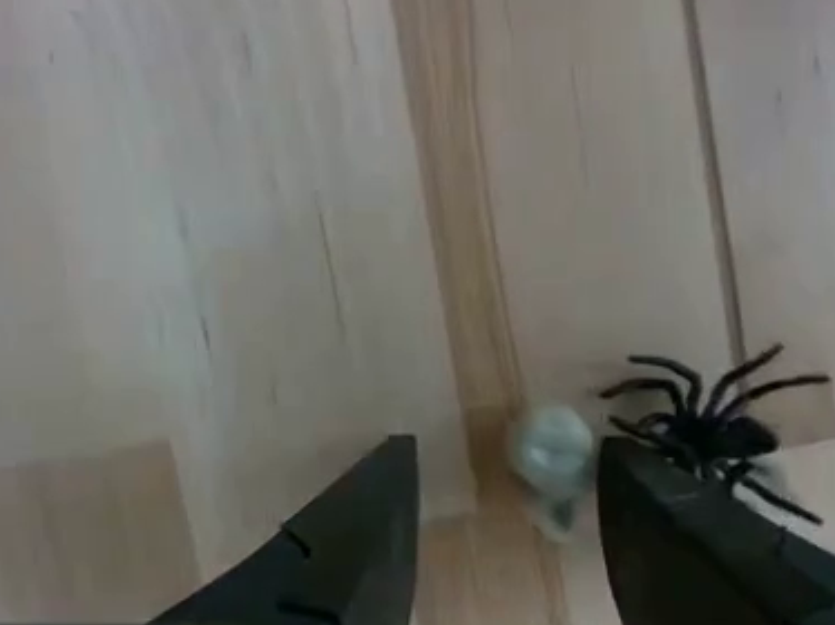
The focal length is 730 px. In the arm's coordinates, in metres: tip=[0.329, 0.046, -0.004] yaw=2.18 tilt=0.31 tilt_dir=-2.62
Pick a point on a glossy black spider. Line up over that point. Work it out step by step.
Glossy black spider: at (711, 431)
Where the gripper would land: (523, 472)
Offset right in the image ≈ 0.030 m
Offset up in the image ≈ 0.007 m
Image right, in the arm's axes = (cos(yaw), sin(yaw)) = (cos(2.18), sin(2.18)) = (-0.572, 0.820)
Image up, in the arm's axes = (-sin(yaw), cos(yaw)) = (-0.820, -0.572)
Move = offset right × image right + offset up × image up = 0.030 × (-0.572, 0.820) + 0.007 × (-0.820, -0.572) = (-0.023, 0.021) m
Goal = tip + move = (0.329, 0.046) + (-0.023, 0.021) = (0.306, 0.067) m
Length of the move = √((-0.023)² + 0.021²) = 0.031 m
Already lined up (within 0.02 m)? 0.031 ≥ 0.02, so no
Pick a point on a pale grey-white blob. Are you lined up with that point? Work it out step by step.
Pale grey-white blob: at (550, 454)
Where the gripper would land: (523, 472)
Offset right in the image ≈ 0.004 m
Offset up in the image ≈ 0.004 m
Image right, in the arm's axes = (cos(yaw), sin(yaw)) = (cos(2.18), sin(2.18)) = (-0.572, 0.820)
Image up, in the arm's axes = (-sin(yaw), cos(yaw)) = (-0.820, -0.572)
Move = offset right × image right + offset up × image up = 0.004 × (-0.572, 0.820) + 0.004 × (-0.820, -0.572) = (-0.006, 0.001) m
Goal = tip + move = (0.329, 0.046) + (-0.006, 0.001) = (0.323, 0.047) m
Length of the move = √((-0.006)² + 0.001²) = 0.006 m
Lined up (within 0.02 m)? 0.006 < 0.02, so yes
